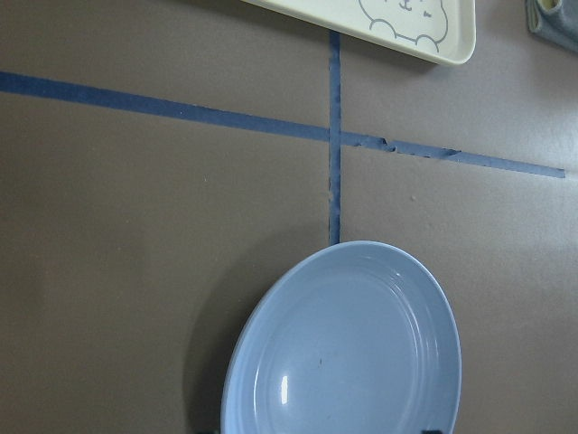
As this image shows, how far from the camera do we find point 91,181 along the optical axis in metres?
0.222

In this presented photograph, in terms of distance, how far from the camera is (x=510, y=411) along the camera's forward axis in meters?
0.403

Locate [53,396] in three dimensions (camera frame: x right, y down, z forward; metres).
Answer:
(-0.118, 0.089, 0.210)

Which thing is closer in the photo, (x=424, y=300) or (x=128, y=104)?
(x=128, y=104)

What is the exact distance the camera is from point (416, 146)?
349 millimetres

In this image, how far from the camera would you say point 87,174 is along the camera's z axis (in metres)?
0.221

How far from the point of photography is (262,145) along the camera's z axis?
275 mm

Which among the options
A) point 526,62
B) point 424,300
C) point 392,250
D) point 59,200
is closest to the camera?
point 59,200

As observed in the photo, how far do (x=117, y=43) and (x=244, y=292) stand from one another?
16.1 centimetres

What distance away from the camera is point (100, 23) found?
0.227 metres

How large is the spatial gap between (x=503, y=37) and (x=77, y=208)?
1.378 feet

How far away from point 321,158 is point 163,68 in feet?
0.391

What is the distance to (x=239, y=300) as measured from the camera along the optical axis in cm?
26.4

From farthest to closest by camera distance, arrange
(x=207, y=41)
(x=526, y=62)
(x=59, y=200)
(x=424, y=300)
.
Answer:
1. (x=526, y=62)
2. (x=424, y=300)
3. (x=207, y=41)
4. (x=59, y=200)

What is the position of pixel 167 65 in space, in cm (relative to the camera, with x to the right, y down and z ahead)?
(-7.1, -9.0, 24.5)

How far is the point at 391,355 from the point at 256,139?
19.1 cm

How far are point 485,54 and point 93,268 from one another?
0.389m

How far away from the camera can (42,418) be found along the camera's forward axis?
20.7cm

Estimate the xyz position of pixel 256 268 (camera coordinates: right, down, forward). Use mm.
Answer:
(-21, 31, 270)

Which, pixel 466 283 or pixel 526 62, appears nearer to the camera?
pixel 466 283

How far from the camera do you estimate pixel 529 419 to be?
16.50 inches

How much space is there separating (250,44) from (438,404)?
300 millimetres

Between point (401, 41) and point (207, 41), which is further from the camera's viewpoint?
point (401, 41)
